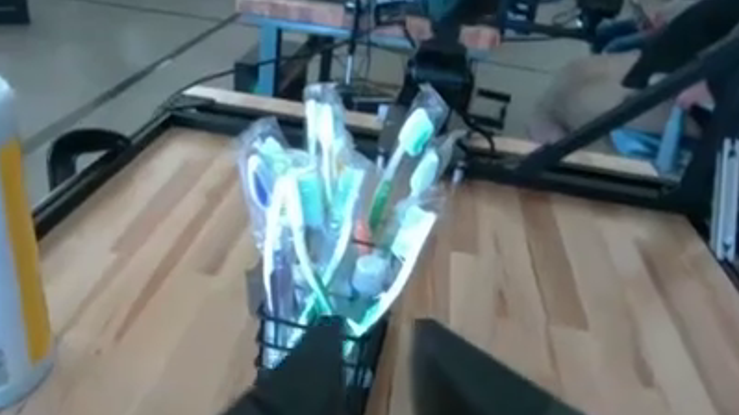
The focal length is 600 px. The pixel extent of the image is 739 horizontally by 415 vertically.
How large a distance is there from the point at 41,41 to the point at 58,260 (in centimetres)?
356.1

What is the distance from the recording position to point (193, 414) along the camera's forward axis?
399 millimetres

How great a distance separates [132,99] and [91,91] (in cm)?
22.4

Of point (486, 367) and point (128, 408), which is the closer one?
point (486, 367)

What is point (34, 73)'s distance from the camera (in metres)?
3.066

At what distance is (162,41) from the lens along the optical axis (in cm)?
372.7

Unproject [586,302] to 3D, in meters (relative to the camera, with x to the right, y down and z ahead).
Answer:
(0.203, 0.091, 0.578)

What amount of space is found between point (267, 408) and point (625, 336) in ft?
1.755

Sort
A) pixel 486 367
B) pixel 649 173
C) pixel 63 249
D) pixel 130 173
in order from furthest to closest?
pixel 649 173 > pixel 130 173 > pixel 63 249 > pixel 486 367

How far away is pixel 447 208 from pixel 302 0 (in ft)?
3.755

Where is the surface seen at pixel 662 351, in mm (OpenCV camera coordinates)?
(251, 125, 528)

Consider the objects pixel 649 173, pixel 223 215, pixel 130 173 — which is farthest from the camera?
pixel 649 173

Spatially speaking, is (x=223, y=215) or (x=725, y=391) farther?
(x=223, y=215)

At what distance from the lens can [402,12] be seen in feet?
1.974

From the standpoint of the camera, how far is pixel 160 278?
1.703ft

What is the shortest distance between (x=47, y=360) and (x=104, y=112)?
2.620 m

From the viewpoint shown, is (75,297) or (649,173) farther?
(649,173)

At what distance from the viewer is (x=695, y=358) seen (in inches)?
20.74

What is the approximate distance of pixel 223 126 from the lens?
2.627ft

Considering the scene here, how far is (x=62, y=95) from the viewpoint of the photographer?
2878 mm

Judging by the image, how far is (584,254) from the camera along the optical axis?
651 millimetres

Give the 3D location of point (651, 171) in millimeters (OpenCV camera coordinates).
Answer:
(377, -47, 845)

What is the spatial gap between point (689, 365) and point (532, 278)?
0.152 m
